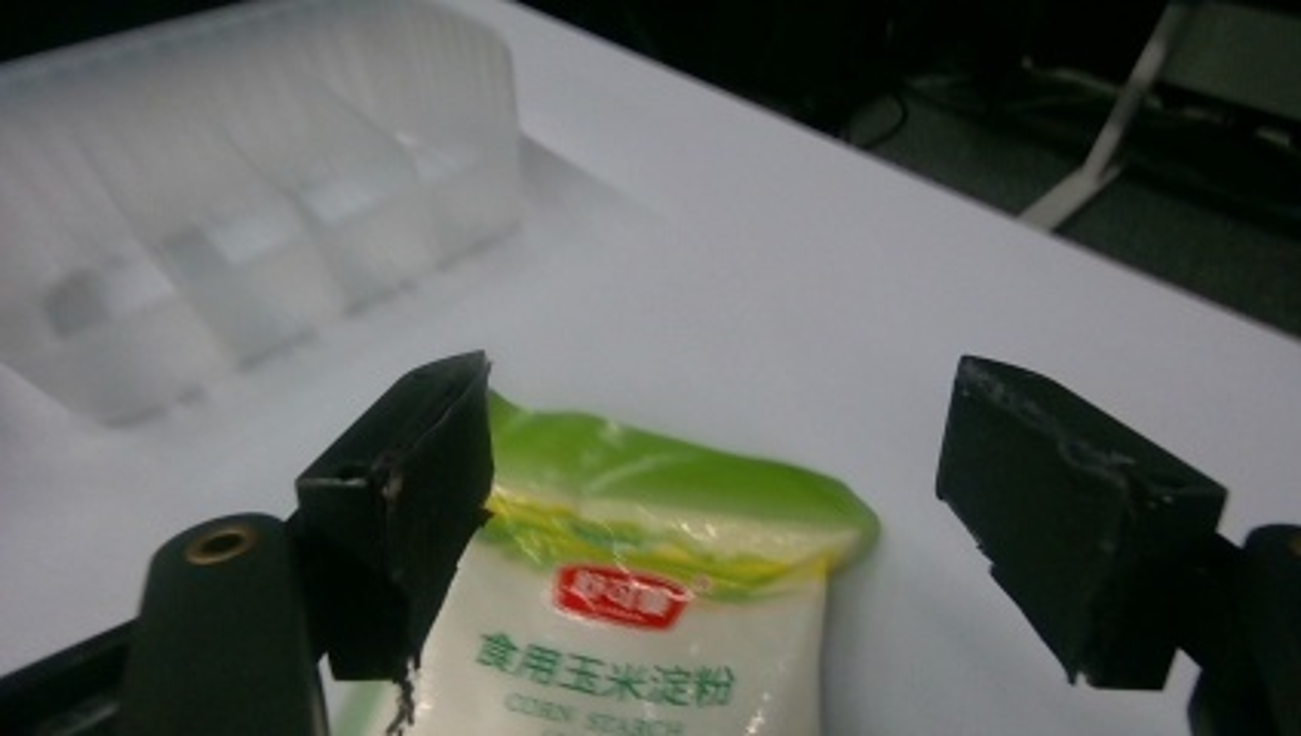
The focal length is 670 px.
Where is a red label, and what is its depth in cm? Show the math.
Pixel: (609, 593)
Opposite edges: (555, 584), (682, 608)
Apparent size = sqrt((682 - 555)^2 + (608 - 584)^2) = 129 px
Real size ≈ 4.0 cm
Depth = focal length * real size / apparent size = 670 * 4.0 / 129 = 20.8 cm
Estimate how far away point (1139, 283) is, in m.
0.33
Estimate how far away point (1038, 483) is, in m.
0.08
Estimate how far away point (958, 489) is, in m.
0.09
